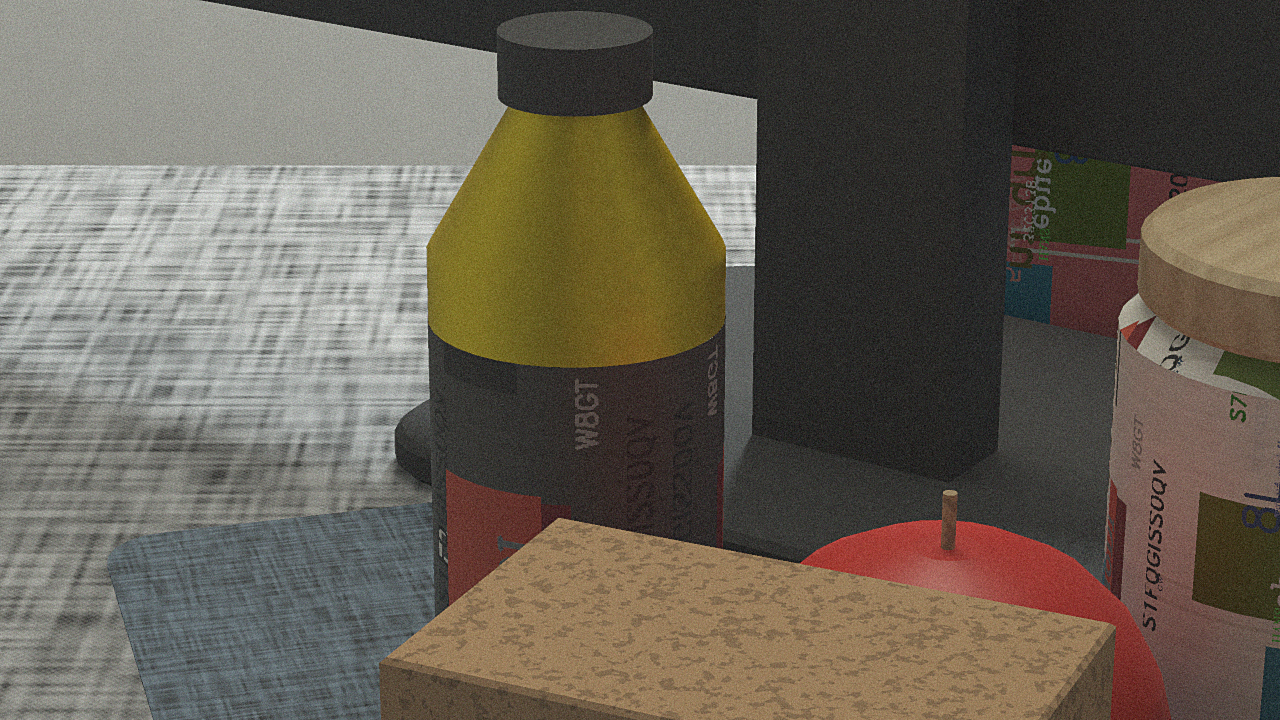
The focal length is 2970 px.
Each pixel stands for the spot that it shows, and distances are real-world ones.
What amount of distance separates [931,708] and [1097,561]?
0.262 metres

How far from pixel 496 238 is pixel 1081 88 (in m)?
0.181

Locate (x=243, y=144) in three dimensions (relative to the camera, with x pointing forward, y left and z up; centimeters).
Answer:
(373.7, 49.9, 27.1)

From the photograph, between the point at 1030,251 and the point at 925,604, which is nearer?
the point at 925,604

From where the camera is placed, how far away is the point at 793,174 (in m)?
0.704

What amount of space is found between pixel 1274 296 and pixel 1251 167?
0.151m

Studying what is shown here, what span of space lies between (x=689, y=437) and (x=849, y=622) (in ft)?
0.485

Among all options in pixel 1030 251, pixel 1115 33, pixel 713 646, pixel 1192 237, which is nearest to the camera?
pixel 713 646

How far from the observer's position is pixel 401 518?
0.709m

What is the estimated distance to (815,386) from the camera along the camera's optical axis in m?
0.718

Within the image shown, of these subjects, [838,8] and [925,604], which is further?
[838,8]

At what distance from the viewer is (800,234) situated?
70.8cm

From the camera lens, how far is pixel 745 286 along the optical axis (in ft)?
2.749

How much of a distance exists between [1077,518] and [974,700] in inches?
11.03

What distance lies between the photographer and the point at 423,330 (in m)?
0.835

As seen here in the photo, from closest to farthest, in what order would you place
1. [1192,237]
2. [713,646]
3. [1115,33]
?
[713,646] → [1192,237] → [1115,33]

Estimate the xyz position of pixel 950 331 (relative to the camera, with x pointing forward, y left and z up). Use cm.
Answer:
(69.2, -7.2, 0.7)

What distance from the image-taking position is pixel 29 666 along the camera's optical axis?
2.089 ft

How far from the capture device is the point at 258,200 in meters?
0.949

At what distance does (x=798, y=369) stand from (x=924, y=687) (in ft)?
1.013

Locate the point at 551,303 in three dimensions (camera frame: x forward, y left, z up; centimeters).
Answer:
(55.8, 1.7, 1.1)

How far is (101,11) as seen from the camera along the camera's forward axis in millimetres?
3660
